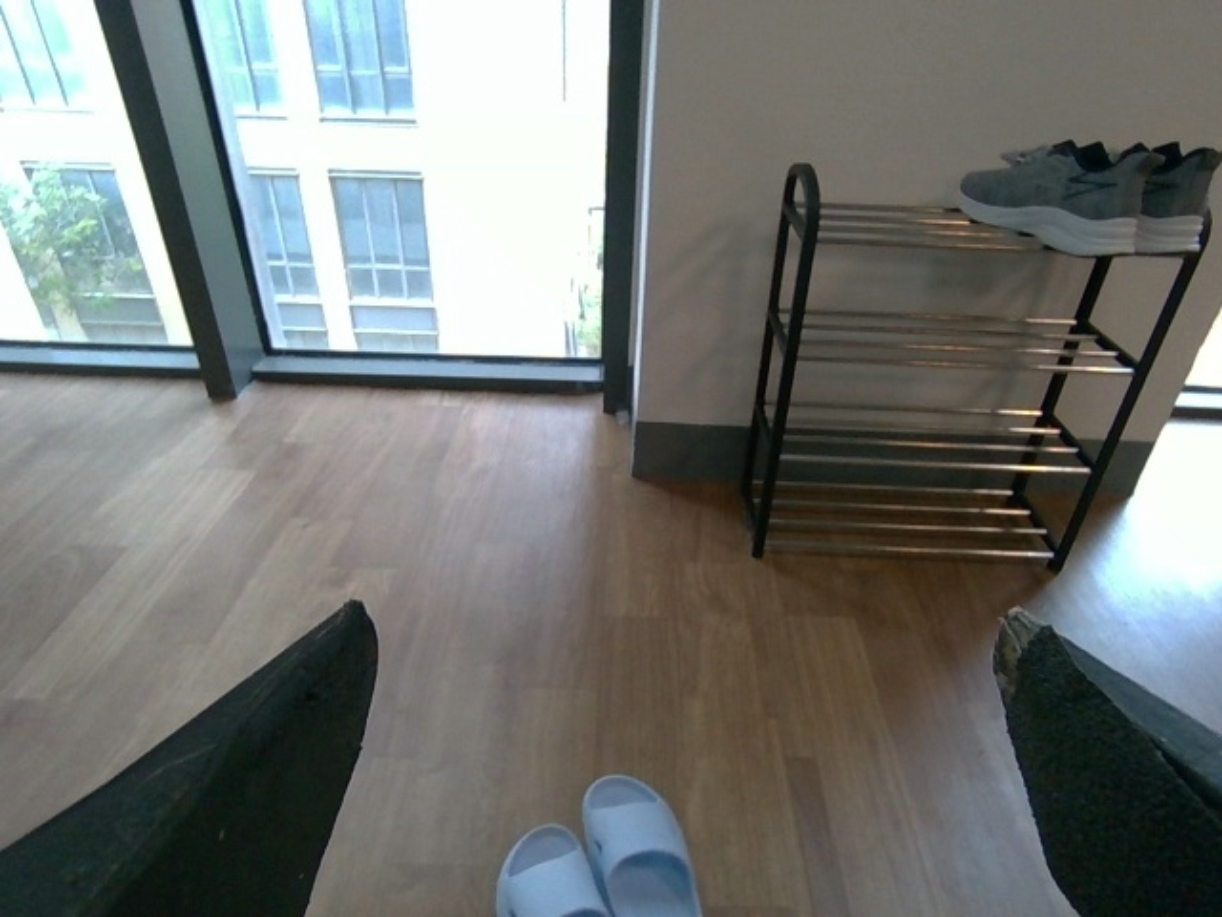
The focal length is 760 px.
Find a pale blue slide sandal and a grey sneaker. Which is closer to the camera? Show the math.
Pale blue slide sandal: at (634, 835), depth ≈ 72.2 cm
Grey sneaker: at (1066, 195), depth ≈ 84.2 cm
Depths: 72.2 < 84.2
Closer to the camera: pale blue slide sandal
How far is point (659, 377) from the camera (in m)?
1.263
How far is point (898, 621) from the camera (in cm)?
99.0
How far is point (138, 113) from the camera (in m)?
1.403
